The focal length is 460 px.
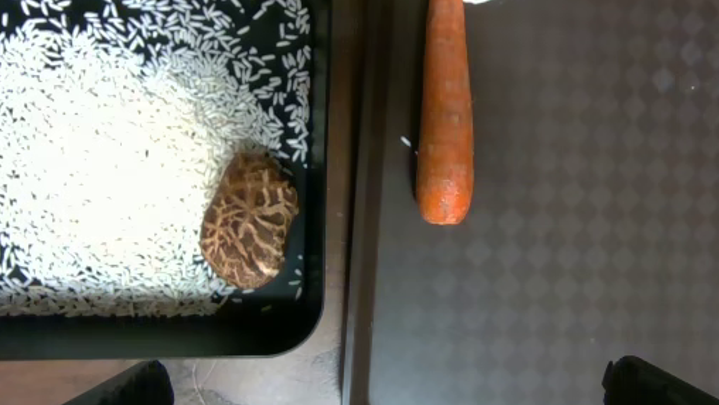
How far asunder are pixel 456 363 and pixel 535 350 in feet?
0.153

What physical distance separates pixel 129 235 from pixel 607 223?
0.845 feet

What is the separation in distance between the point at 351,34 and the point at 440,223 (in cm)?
11.0

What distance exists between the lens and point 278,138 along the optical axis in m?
0.241

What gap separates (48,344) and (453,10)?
254 millimetres

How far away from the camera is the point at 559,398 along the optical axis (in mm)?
251

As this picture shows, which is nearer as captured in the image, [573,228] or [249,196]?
[249,196]

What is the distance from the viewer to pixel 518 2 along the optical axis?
0.254 m

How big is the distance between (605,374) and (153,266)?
0.837 ft

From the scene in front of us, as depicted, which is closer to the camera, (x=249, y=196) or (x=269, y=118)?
(x=249, y=196)

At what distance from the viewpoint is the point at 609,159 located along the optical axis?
0.842 feet

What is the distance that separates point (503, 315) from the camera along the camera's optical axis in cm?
24.9

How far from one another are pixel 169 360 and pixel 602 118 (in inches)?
10.59

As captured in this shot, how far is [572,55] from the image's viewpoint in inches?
10.07

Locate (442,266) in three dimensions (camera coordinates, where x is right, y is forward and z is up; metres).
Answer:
(0.045, 0.247, -0.035)

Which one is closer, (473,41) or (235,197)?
(235,197)

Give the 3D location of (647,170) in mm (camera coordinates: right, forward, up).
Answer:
(169, 258, 19)

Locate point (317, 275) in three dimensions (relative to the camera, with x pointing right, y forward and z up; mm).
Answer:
(-21, 237, -37)

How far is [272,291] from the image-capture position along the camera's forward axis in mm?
239

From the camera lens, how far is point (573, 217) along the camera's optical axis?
0.834ft

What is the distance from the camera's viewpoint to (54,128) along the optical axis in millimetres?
232
